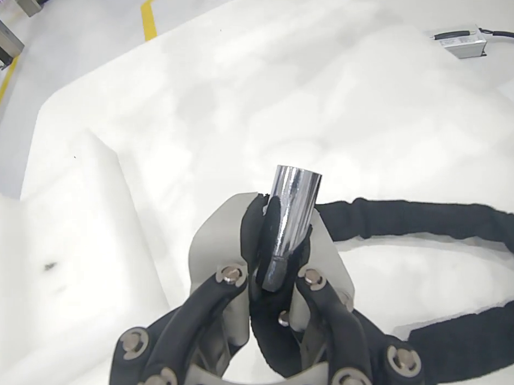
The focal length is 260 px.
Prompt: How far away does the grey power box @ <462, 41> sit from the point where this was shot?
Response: About 1015 millimeters from the camera.

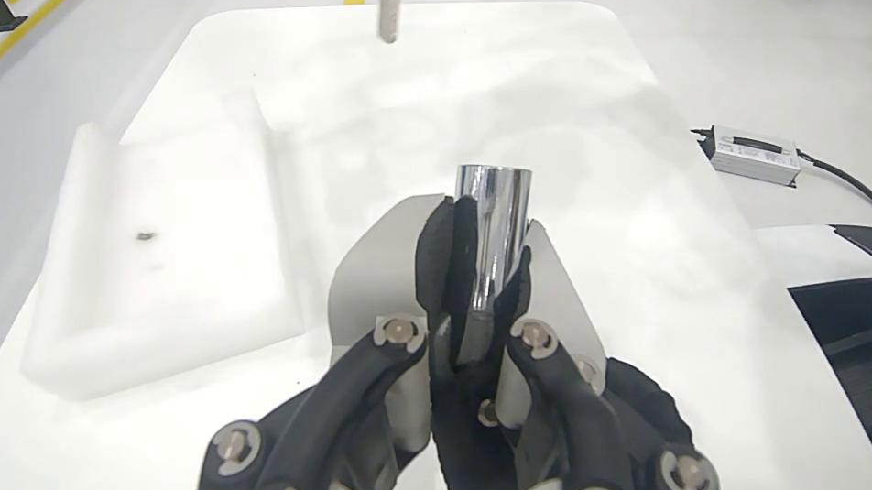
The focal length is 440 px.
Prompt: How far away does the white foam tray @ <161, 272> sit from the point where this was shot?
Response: About 331 millimeters from the camera.

